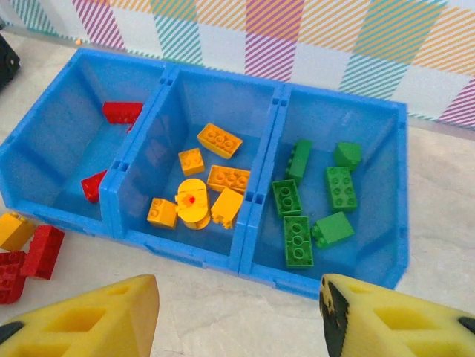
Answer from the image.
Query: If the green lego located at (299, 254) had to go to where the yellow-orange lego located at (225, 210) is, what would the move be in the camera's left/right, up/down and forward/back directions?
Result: 93mm left, then 55mm up, then 10mm forward
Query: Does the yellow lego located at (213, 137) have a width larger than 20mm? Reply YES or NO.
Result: YES
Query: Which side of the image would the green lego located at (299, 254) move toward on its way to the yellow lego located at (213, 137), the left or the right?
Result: left
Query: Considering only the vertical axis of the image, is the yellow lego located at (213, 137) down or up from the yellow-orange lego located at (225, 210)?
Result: up
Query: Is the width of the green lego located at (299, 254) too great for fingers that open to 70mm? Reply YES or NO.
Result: NO
